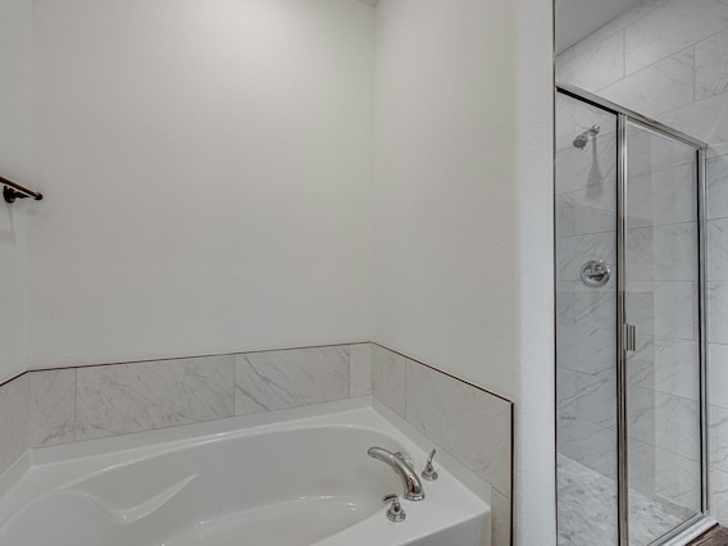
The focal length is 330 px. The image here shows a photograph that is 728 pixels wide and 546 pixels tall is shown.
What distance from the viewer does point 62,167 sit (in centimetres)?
112

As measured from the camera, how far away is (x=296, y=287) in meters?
1.47

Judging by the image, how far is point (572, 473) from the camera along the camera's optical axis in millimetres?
1139

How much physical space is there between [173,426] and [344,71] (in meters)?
1.73

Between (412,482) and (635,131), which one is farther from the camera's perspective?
(635,131)

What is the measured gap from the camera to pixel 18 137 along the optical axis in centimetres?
104

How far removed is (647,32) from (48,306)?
8.12ft

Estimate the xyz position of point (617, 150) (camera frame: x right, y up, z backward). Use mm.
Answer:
(1008, 488, -1317)

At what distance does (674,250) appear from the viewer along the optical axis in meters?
1.39

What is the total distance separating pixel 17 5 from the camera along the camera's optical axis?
1.03 m

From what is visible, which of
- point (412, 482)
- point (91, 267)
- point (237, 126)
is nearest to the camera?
point (412, 482)

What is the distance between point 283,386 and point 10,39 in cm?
150

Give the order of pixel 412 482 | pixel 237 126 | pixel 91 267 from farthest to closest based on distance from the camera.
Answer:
pixel 237 126 → pixel 91 267 → pixel 412 482

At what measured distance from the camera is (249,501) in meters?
1.30

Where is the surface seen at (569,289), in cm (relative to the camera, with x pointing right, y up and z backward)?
(71, -6, -114)

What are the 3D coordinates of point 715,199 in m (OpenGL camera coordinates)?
(1.46, 0.31, -1.37)

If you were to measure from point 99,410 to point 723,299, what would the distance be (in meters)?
2.47

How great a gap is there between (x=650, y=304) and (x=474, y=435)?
99 centimetres

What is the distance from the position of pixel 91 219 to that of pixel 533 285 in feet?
4.84

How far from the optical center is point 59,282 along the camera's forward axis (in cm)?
112

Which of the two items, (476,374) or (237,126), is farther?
(237,126)

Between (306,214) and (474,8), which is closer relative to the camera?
(474,8)

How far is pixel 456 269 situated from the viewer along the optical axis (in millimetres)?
1071
